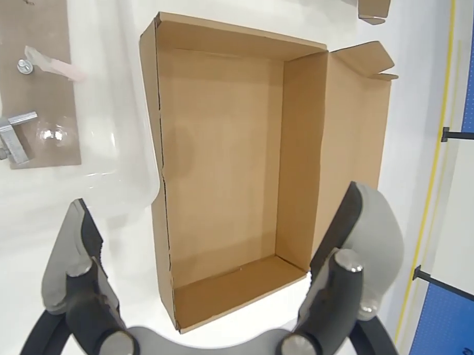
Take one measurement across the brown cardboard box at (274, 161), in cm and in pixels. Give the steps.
Actual size: about 32.1 cm
Opposite edges: (265, 32), (283, 286)
Apparent size = sqrt((283 - 265)^2 + (286 - 32)^2) = 255 px
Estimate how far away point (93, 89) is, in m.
0.25
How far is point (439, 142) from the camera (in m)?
2.37
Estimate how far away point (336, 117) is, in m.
0.34
